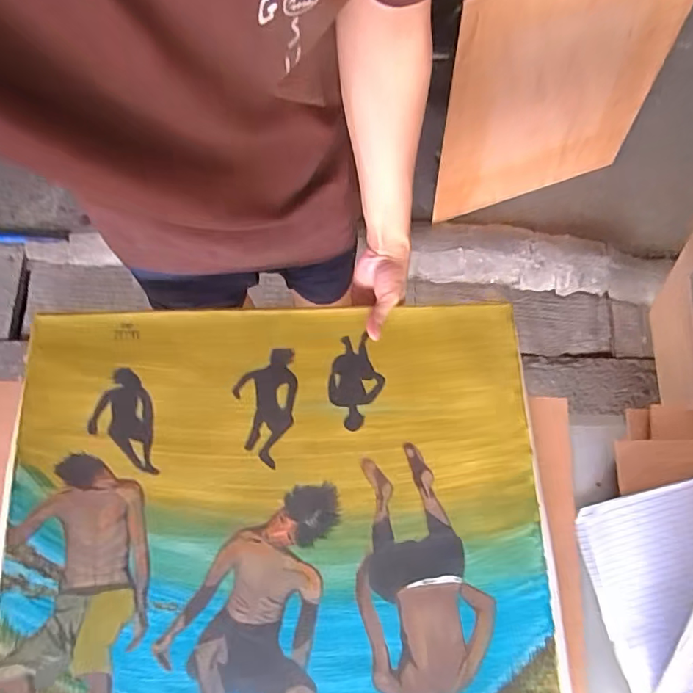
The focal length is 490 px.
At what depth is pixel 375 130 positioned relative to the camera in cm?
52.9

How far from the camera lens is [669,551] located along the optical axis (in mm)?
501

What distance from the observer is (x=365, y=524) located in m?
0.545

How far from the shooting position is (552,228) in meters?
1.547

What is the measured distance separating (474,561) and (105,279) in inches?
54.94

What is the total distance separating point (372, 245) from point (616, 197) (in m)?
1.312

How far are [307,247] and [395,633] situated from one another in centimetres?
47.5

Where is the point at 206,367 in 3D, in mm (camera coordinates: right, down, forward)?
(-174, 32, 627)

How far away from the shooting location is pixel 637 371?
134.7 cm

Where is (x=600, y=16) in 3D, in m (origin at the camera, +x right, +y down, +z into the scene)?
(0.546, -0.688, 1.156)

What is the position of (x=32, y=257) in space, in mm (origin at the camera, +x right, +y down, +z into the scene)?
(-934, -247, 1576)

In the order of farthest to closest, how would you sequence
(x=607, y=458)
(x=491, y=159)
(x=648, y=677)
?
(x=491, y=159) > (x=607, y=458) > (x=648, y=677)

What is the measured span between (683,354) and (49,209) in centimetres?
178.2

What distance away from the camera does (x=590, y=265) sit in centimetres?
145.2

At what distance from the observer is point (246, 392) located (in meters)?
0.610

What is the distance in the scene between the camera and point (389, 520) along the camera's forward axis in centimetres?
54.6

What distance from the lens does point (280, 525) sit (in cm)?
54.8

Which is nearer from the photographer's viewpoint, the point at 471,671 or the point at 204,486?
the point at 471,671

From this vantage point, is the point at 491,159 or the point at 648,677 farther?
the point at 491,159

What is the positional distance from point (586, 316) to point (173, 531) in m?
1.279

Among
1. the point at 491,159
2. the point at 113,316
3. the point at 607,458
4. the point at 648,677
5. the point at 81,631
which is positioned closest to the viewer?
the point at 648,677

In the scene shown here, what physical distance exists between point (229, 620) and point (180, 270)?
1.517 feet
